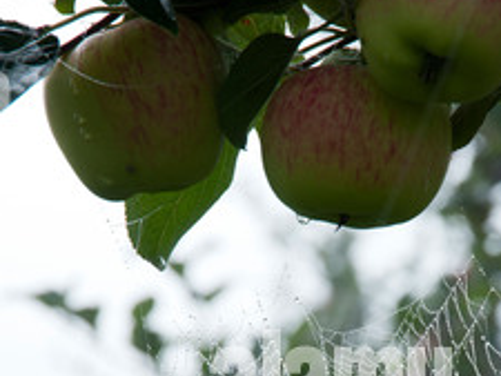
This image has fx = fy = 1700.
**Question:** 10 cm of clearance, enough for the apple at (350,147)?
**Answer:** Yes.

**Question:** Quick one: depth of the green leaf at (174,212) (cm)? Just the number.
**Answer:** 70.5

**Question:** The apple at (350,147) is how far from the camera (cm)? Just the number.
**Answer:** 63.1

